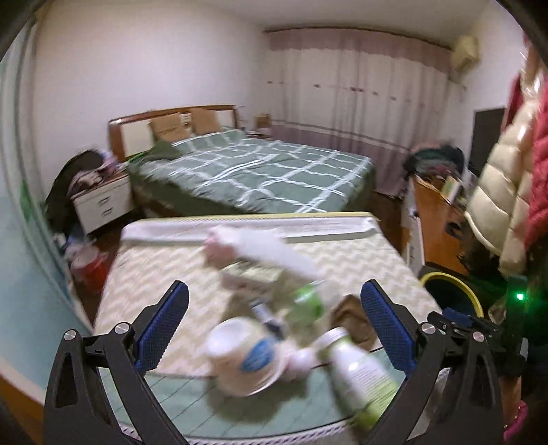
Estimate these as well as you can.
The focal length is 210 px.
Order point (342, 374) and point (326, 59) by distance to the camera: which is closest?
point (342, 374)
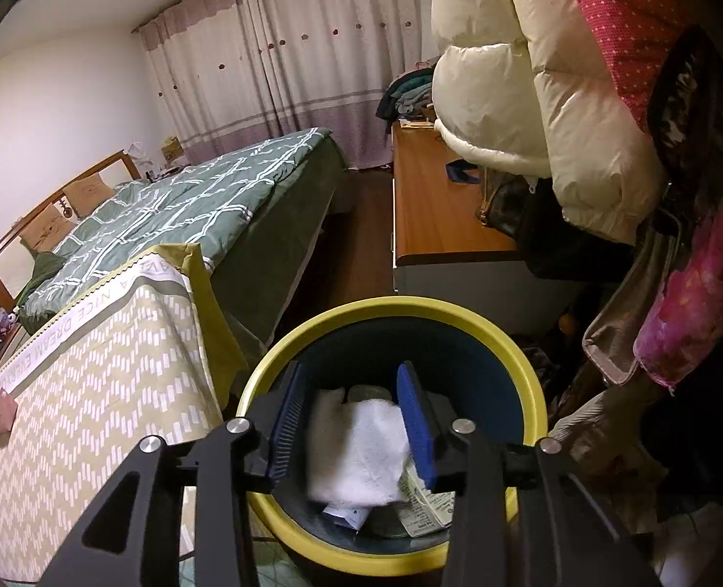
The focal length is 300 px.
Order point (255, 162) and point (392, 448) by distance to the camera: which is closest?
point (392, 448)
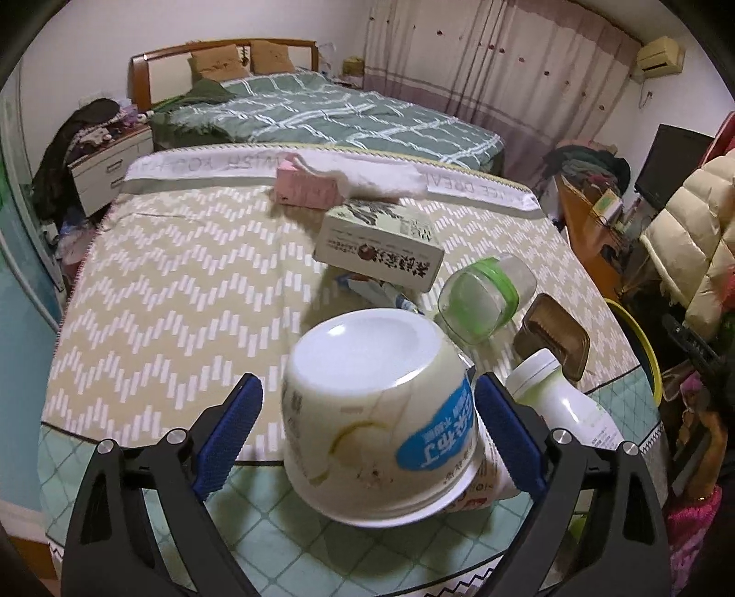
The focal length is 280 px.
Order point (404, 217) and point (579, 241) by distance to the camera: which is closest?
point (404, 217)
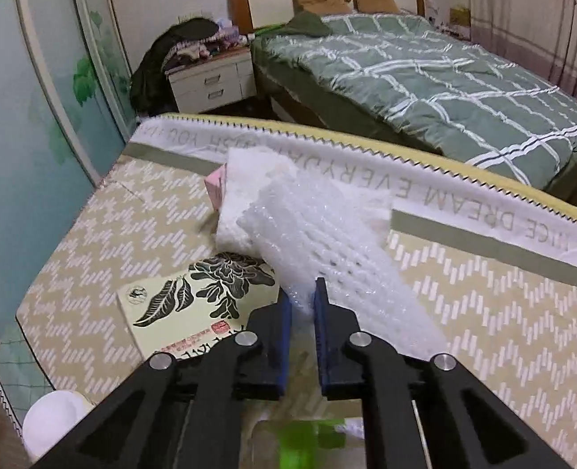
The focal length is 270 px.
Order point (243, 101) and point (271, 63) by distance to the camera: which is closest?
point (271, 63)
